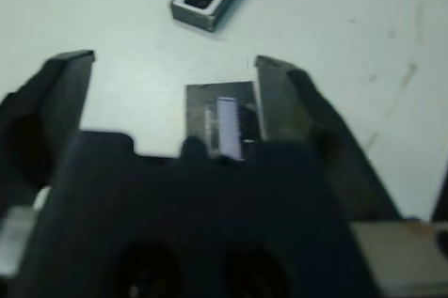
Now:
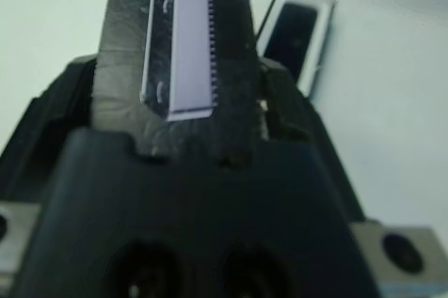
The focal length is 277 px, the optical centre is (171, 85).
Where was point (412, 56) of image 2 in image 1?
out of view
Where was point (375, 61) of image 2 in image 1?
out of view
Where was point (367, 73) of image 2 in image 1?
[276, 3]
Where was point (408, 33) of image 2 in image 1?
out of view
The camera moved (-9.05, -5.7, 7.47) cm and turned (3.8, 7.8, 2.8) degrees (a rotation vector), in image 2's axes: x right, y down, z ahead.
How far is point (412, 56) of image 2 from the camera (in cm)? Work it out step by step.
Same point in image 1: out of view, so can't triangulate
Depth ~ 22.0 cm
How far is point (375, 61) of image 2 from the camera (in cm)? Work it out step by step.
Same point in image 1: out of view, so can't triangulate
Depth ~ 22.0 cm
